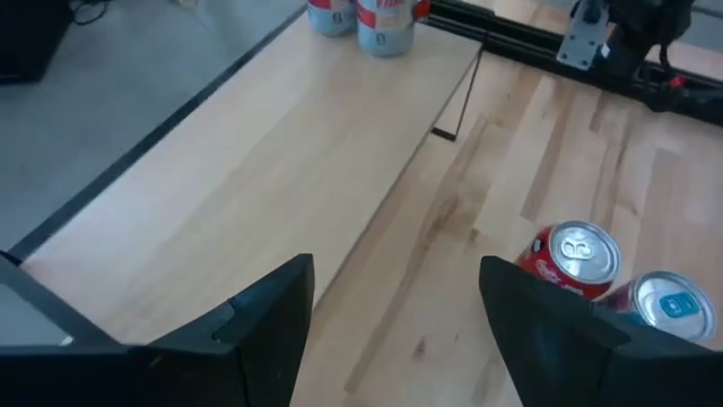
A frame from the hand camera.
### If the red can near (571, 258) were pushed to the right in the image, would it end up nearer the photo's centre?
no

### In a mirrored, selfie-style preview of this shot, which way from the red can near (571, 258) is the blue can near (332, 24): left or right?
right

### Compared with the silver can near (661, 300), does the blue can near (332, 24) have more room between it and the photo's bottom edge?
yes

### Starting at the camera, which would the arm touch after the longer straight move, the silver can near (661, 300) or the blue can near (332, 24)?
the blue can

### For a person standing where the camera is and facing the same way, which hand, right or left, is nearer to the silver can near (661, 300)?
right

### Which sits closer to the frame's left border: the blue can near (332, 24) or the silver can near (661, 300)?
the blue can

